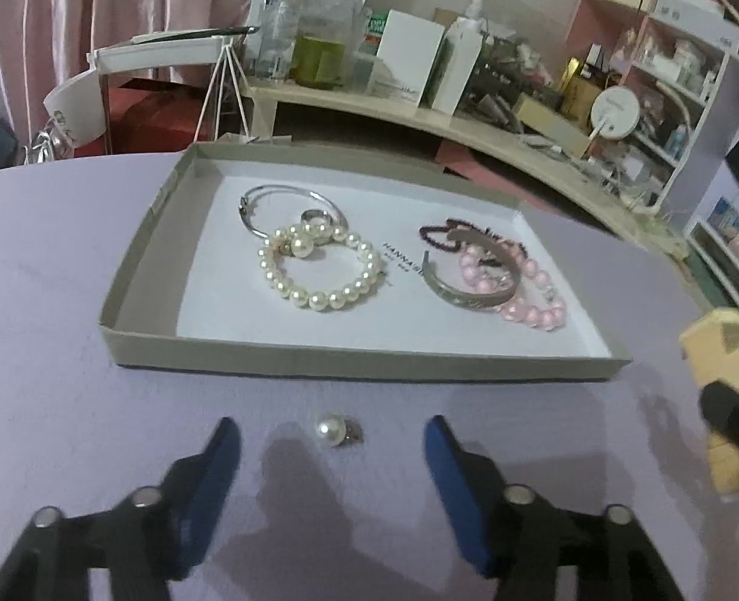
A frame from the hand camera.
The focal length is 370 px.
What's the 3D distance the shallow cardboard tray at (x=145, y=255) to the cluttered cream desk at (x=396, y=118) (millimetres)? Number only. 536
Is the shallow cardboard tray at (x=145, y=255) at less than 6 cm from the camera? No.
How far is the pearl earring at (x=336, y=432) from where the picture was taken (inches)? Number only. 5.3
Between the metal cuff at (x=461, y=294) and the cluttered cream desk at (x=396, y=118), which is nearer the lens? metal cuff
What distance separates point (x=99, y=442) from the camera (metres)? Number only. 0.106
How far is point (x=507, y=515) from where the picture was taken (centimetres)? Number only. 6.8
